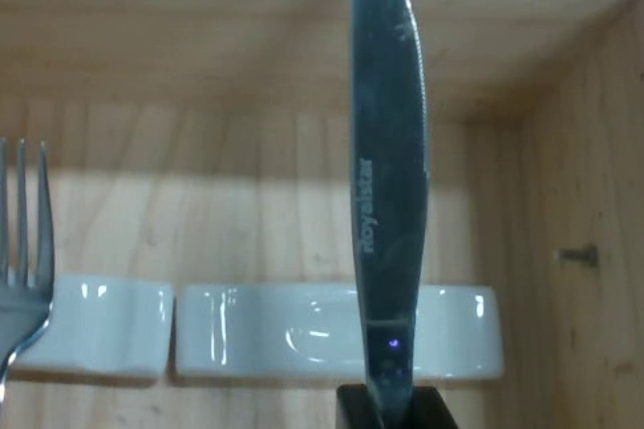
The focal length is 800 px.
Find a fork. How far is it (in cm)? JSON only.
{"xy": [3, 311], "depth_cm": 26.4}
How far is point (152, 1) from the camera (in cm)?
24.3
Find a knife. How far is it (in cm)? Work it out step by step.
Position in the image: (388, 193)
Edges: (352, 205), (426, 204)
Size in pixels = √((426 - 352)² + (205 - 204)²) = 74 px
True size ≈ 1.5 cm
Distance = focal length · true size / size in pixels = 800 · 1.5 / 74 = 16.2 cm
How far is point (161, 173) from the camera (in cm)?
29.8
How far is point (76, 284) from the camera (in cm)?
27.2
